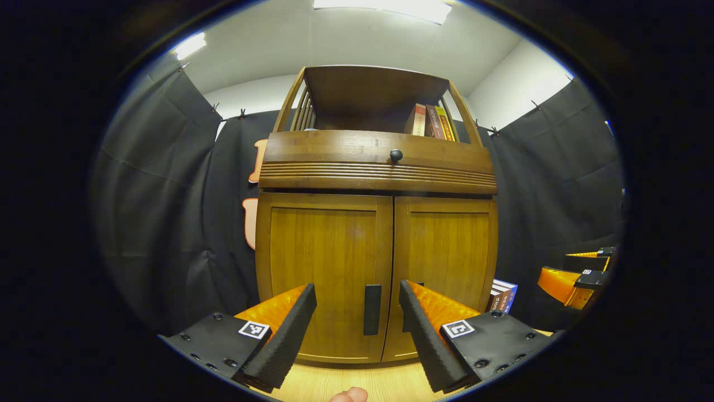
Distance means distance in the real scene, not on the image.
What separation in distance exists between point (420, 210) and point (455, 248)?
0.428 feet

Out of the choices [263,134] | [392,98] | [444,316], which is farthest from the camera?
[263,134]

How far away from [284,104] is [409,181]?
432 mm

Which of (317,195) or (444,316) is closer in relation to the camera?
(444,316)

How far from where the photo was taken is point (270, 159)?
348 mm

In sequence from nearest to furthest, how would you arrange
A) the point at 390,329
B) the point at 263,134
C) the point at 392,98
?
the point at 390,329 < the point at 392,98 < the point at 263,134

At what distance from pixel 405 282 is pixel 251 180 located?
0.957 metres

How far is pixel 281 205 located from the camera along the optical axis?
0.333 meters

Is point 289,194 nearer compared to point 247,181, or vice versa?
point 289,194

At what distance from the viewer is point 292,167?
0.345m

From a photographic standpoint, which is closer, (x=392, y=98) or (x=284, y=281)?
(x=284, y=281)

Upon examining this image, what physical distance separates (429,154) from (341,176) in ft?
0.683

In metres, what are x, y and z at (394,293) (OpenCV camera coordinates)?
(0.078, 0.209, 0.313)

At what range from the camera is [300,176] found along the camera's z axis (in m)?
0.342

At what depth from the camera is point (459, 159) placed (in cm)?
36.5

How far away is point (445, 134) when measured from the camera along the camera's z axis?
1.756 feet

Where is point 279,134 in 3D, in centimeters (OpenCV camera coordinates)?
(-18.2, -18.4, 36.8)

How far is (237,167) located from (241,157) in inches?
2.90

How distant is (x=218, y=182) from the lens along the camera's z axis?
0.811m

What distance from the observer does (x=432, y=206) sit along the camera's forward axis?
35.0 cm

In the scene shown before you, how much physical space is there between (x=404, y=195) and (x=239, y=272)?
1021 mm

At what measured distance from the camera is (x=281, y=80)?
1563 millimetres

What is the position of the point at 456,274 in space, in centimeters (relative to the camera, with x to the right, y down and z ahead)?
(22.6, 18.3, 32.7)
